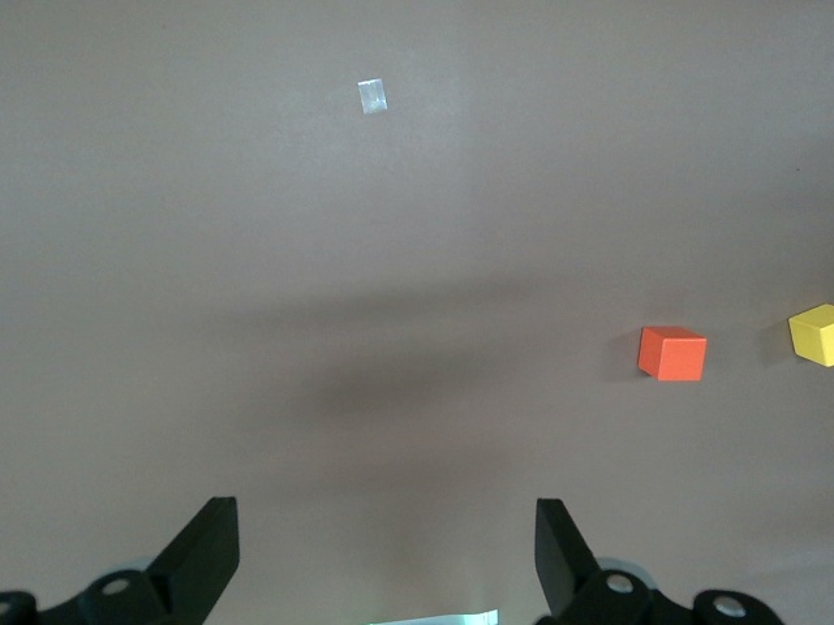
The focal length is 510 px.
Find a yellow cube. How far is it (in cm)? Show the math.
Pixel: (813, 333)
Opposite edges: (810, 309), (810, 361)
Size in the image = 361 - 309 = 52 px
True size ≈ 6.1 cm
Distance from the camera = focal length * true size / size in the image = 510 * 6.1 / 52 = 59.8 cm
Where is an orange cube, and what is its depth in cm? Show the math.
Pixel: (671, 352)
Opposite edges: (672, 327), (672, 380)
Size in the image = 380 - 327 = 53 px
True size ≈ 6.0 cm
Distance from the camera = focal length * true size / size in the image = 510 * 6.0 / 53 = 57.7 cm
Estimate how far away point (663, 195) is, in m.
0.549
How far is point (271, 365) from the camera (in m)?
0.562
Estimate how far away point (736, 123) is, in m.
0.536
